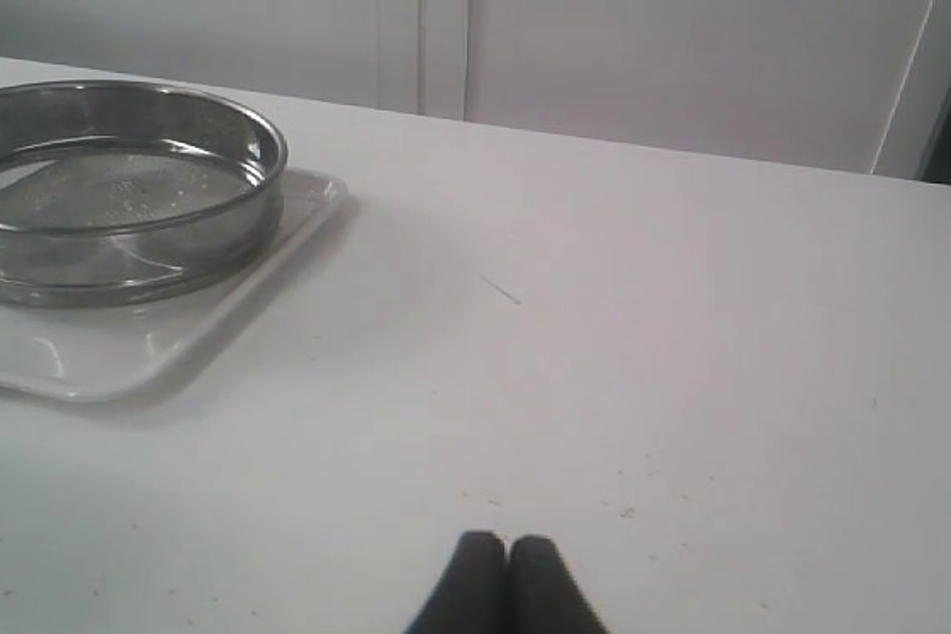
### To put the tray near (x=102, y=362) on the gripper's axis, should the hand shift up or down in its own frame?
Down.

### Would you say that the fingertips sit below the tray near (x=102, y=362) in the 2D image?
Yes.

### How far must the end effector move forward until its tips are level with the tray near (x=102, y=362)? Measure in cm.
About 28.2 centimetres.

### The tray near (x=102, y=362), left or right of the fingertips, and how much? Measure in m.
Left: 0.190 metres.

